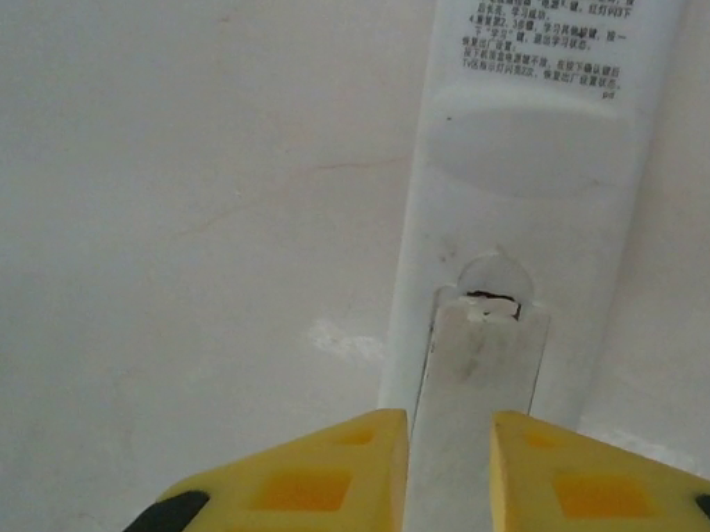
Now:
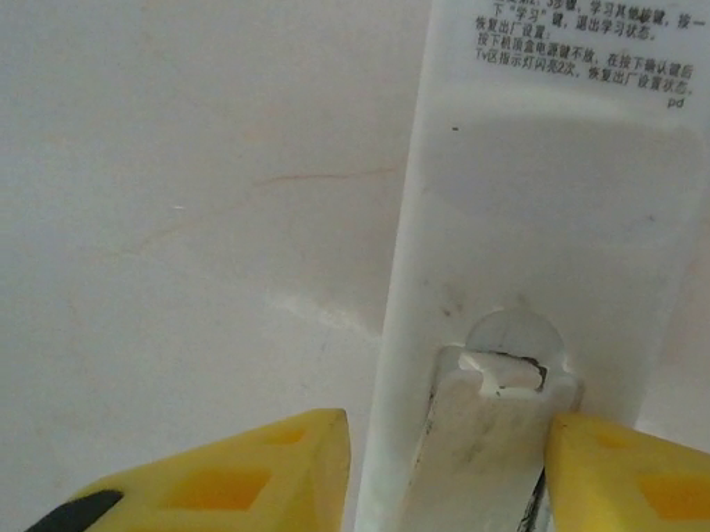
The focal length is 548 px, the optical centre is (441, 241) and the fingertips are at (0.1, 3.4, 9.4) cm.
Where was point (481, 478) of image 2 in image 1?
[479, 391]
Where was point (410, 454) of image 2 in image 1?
[419, 373]
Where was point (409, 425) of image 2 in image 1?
[416, 351]
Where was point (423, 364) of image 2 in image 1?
[425, 302]
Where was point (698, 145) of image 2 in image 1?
[627, 126]
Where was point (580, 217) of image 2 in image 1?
[542, 182]
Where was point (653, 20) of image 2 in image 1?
[589, 35]
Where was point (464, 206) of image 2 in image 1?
[456, 176]
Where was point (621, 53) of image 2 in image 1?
[567, 59]
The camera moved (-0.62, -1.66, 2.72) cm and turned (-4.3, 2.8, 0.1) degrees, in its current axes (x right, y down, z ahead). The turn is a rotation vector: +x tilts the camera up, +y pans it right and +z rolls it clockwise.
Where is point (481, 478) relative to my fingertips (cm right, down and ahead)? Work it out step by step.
Same point in image 1: (479, 391)
Lens distortion: small
With the camera's turn undone = (479, 391) rotated by (4.3, -2.8, -0.1) degrees = (452, 347)
Disparity in y = 347 - 478 = -131 px
Pixels from centre = 347 - 241 = 106 px
Depth = (focal length × move down - pixels from centre × move ahead) / disparity = (548 × (-1.66) - 106 × 2.72) / (-131) = (-909.68 - 288.32) / (-131) = -1198 / (-131) = 9.1 cm
Right of the camera = (x - centre x) × depth / focal length = (481 - 441) × 9.1 / 548 = 0.7 cm
Down from the camera = (y - centre y) × depth / focal length = (478 - 241) × 9.1 / 548 = 3.9 cm
Offset = (right, down, depth) - fingertips = (0.7, 3.9, 9.1) - (0.1, 3.4, 9.4) = (0.6, 0.5, -0.3) cm
Between the fingers? yes
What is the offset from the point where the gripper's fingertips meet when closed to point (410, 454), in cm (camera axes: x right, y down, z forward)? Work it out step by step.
Same point in image 1: (419, 373)
Lens distortion: small
With the camera's turn undone = (419, 373) rotated by (4.3, -2.8, -0.1) degrees = (393, 331)
Disparity in y = 331 - 454 = -123 px
Pixels from centre = 331 - 241 = 90 px
Depth = (focal length × move down - pixels from centre × move ahead) / disparity = (548 × (-1.66) - 90 × 2.72) / (-123) = (-909.68 - 244.8) / (-123) = -1154.48 / (-123) = 9.4 cm
Right of the camera = (x - centre x) × depth / focal length = (410 - 441) × 9.4 / 548 = -0.5 cm
Down from the camera = (y - centre y) × depth / focal length = (454 - 241) × 9.4 / 548 = 3.7 cm
Offset = (right, down, depth) - fingertips = (-0.5, 3.7, 9.4) - (0.1, 3.4, 9.4) = (-0.6, 0.3, 0.0) cm
Between the fingers? yes
